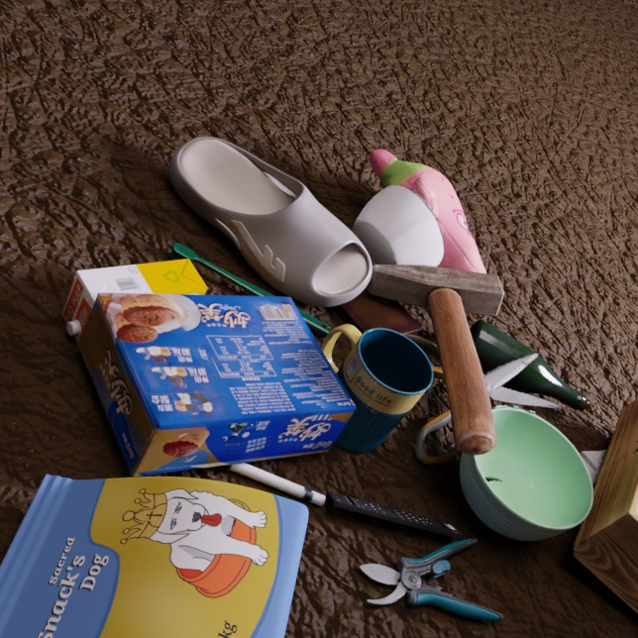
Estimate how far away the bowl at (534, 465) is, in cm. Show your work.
Edge pixels: (520, 408), (521, 541)
Actual span: about 14.0 cm
Span in pixels = sqrt((521 - 520)^2 + (541 - 408)^2) = 133 px
Focal length: about 910 px
Distance = focal length * actual span / span in pixels = 910 * 14.0 / 133 = 95.8 cm
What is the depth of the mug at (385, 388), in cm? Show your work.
Edge pixels: (354, 325), (354, 453)
Actual span: about 12.9 cm
Span in pixels = 453 - 325 = 128 px
Distance = focal length * actual span / span in pixels = 910 * 12.9 / 128 = 91.7 cm
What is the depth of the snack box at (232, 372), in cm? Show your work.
Edge pixels: (92, 383), (343, 384)
Actual span: about 23.0 cm
Span in pixels = sqrt((343 - 92)^2 + (384 - 383)^2) = 251 px
Distance = focal length * actual span / span in pixels = 910 * 23.0 / 251 = 83.4 cm
